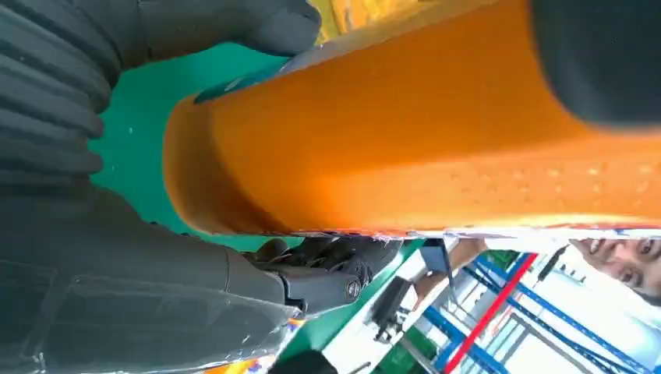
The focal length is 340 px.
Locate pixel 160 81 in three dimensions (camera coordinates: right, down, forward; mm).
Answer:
(-132, -84, 261)

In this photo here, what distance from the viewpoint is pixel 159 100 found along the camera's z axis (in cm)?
26.7

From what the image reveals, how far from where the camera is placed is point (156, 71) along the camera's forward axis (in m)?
0.256

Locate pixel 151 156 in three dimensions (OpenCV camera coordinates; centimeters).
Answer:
(-15.1, -2.8, 28.4)

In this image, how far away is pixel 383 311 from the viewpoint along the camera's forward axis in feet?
2.772

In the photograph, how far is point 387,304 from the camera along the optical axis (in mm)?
846

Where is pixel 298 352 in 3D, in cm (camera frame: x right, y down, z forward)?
(-6.7, 34.1, 70.0)

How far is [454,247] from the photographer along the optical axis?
3.424 ft

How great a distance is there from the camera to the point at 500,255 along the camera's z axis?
2.672 m

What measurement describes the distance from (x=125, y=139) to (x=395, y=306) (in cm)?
74.1

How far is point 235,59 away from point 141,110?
9.0 centimetres

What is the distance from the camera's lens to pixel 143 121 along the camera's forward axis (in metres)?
0.267

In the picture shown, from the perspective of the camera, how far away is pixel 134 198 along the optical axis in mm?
291

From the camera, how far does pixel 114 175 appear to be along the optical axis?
0.270 meters
